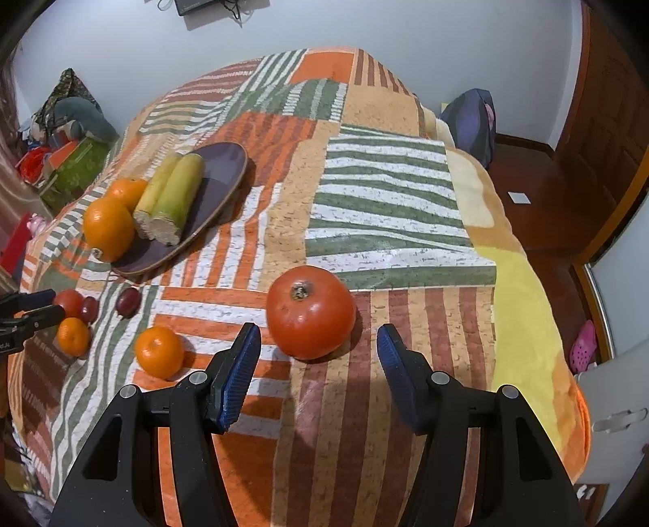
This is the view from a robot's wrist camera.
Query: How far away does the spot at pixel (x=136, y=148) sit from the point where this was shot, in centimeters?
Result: about 33.9 centimeters
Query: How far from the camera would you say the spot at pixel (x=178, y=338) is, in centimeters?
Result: about 14.0 centimeters
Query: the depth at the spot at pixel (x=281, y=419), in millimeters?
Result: about 113 millimeters
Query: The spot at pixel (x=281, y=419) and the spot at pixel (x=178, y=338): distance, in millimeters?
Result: about 83 millimeters
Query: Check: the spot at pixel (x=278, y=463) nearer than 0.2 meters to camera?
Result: yep
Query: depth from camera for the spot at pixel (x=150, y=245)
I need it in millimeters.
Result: about 213 millimeters
